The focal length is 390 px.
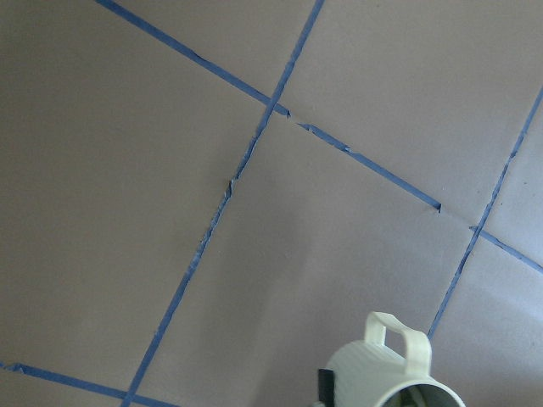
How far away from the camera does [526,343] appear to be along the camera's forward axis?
70.4 centimetres

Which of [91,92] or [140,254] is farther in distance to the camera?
[140,254]

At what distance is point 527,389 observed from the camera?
2.367ft

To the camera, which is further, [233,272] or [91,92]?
[233,272]

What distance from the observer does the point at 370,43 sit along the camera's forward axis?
52.7 centimetres

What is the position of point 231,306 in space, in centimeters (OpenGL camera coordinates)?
(-5.2, -13.0, -50.8)

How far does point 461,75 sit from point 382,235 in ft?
0.868

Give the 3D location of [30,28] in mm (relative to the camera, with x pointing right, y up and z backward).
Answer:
(-245, 180, -398)

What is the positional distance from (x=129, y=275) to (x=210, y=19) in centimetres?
31.1

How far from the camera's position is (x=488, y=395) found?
2.257 feet

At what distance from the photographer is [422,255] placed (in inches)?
23.66

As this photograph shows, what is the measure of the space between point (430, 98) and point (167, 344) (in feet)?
1.613

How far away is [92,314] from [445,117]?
21.44 inches

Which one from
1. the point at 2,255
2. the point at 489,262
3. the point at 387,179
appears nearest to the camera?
the point at 2,255

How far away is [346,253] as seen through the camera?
0.556 metres

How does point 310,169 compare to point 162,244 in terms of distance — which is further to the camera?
point 310,169

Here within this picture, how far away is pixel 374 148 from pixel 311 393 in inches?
14.16

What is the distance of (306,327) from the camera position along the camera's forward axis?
0.549m

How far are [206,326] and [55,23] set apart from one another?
381mm

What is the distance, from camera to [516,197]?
65.1 centimetres

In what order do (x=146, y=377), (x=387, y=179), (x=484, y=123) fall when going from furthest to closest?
(x=484, y=123), (x=387, y=179), (x=146, y=377)

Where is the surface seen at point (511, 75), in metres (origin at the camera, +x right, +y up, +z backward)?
(0.374, 0.205, -0.615)

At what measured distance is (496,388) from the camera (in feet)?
2.274
